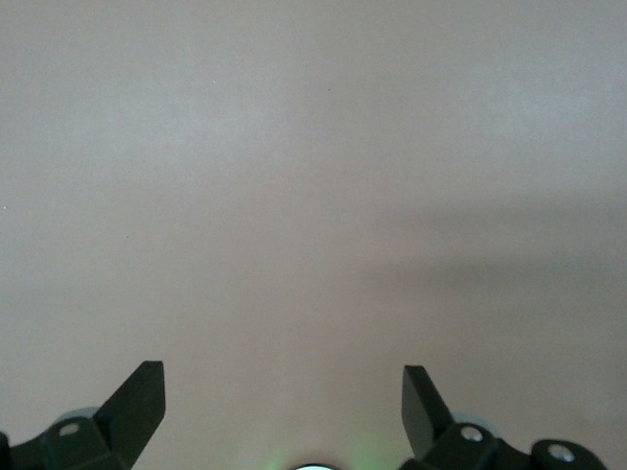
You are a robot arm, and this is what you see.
* **foreground pick, the spot at 133,455 vs the spot at 419,102:** spot at 133,455
* **the spot at 420,90 to the spot at 419,102 dist (cm):** 1.7
* **range to the spot at 222,347 (cm):** 65.3
* **distance between the spot at 133,455 and the spot at 579,90 (cm):** 68.3
